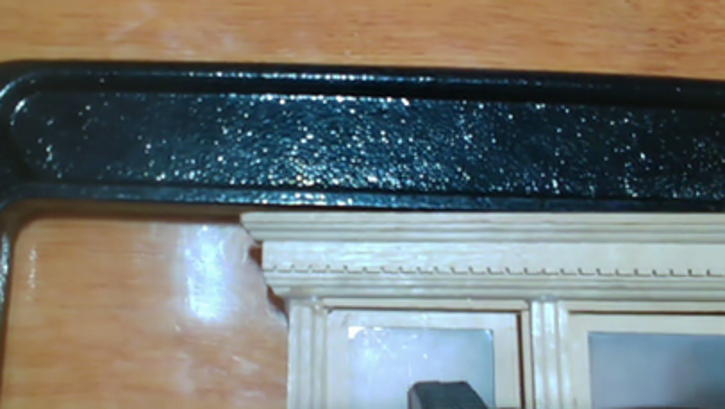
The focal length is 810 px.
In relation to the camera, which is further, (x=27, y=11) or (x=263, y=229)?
(x=27, y=11)

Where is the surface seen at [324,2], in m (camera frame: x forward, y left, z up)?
(0.261, 0.012, 0.065)

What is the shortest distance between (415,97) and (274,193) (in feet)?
0.170

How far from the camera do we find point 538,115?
0.245 metres

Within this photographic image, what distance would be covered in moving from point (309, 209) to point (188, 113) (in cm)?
4.6

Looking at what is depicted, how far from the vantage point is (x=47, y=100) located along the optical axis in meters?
0.234

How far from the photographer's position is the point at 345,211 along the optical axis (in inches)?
8.45

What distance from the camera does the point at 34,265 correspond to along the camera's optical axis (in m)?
0.237

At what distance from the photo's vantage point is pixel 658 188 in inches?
9.62

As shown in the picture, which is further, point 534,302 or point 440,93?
point 440,93

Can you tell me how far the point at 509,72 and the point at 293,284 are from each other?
0.304ft

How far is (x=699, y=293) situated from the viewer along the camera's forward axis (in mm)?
224

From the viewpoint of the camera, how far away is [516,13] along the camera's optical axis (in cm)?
26.5

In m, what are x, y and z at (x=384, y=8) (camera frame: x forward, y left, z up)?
(0.262, -0.007, 0.063)

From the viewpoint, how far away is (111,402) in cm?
23.2

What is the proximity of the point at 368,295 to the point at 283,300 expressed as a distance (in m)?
0.034

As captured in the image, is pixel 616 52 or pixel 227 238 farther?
pixel 616 52
